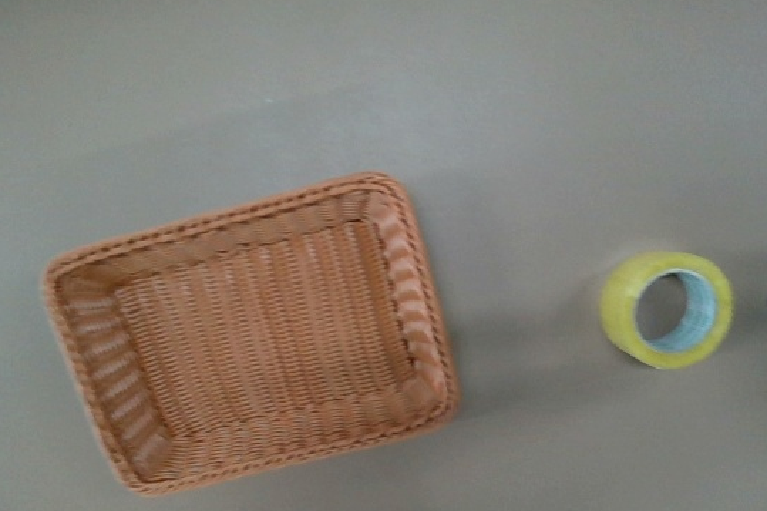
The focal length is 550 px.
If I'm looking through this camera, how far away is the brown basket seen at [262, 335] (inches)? 22.2 inches
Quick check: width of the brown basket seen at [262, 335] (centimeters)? 24.5 centimeters
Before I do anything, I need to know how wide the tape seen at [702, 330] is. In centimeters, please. 12.1 centimeters
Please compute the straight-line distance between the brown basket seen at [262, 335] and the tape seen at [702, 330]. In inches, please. 17.2 inches
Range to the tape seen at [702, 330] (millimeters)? 538 millimeters
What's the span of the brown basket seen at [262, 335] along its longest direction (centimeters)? 34.3 centimeters
